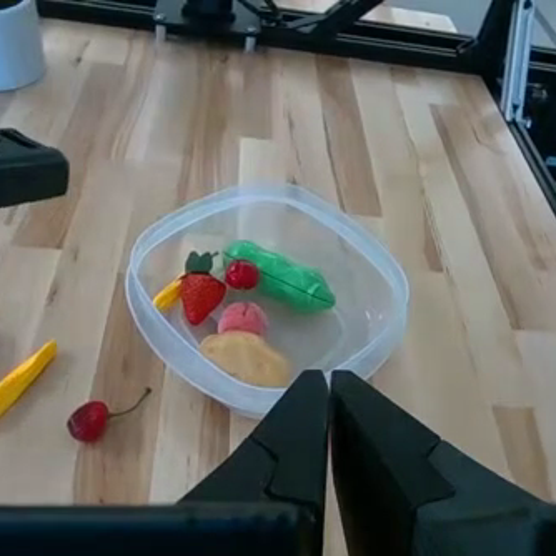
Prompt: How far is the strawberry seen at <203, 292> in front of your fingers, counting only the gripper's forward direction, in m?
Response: ~0.248m.

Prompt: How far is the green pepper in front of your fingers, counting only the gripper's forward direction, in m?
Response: ~0.270m.

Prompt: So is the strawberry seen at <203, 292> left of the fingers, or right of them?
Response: Left.

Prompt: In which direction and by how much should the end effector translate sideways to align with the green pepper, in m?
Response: Left: 0.008m.

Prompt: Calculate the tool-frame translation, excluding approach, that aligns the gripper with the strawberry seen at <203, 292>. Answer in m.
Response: Left: 0.067m, down: 0.061m.

